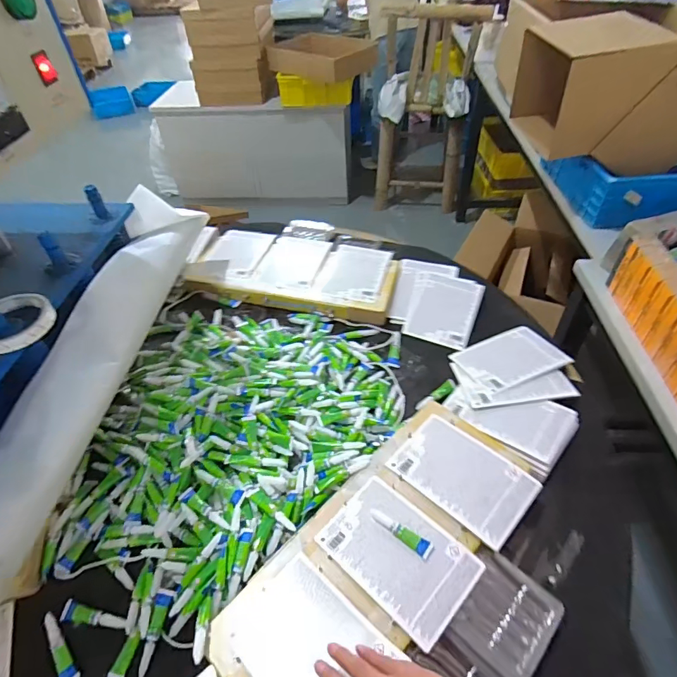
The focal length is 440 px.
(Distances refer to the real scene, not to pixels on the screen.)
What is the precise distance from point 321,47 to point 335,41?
7.8cm

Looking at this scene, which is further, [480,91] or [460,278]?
[480,91]

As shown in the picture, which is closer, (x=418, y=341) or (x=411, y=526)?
(x=411, y=526)

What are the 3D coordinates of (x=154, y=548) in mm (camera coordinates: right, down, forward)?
(-230, 262, 551)

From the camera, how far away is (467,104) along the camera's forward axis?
210.4cm

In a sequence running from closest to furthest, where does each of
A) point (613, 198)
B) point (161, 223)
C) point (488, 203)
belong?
point (161, 223) → point (613, 198) → point (488, 203)

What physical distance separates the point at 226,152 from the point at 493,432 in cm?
239.1

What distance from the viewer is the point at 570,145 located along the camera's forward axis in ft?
3.250

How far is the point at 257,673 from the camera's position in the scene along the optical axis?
44.4 centimetres

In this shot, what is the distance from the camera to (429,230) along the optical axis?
8.245 ft

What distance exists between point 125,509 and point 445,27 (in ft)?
7.358

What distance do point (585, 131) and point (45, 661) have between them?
4.183ft

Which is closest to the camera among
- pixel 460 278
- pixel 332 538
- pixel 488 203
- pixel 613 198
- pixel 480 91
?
pixel 332 538

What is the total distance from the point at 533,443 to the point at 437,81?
80.84 inches

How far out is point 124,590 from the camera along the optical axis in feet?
1.736

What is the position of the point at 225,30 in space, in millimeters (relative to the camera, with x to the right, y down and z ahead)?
(-526, -1437, 2058)

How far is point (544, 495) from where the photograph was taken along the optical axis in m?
0.595

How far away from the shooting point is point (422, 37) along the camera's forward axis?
1894mm

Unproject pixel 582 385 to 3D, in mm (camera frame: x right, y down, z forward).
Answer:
(392, 76, 709)

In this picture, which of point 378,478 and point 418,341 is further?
point 418,341

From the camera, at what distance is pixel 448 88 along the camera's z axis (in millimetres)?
2140

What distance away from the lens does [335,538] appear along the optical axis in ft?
1.756

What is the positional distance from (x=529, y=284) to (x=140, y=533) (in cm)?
153.7
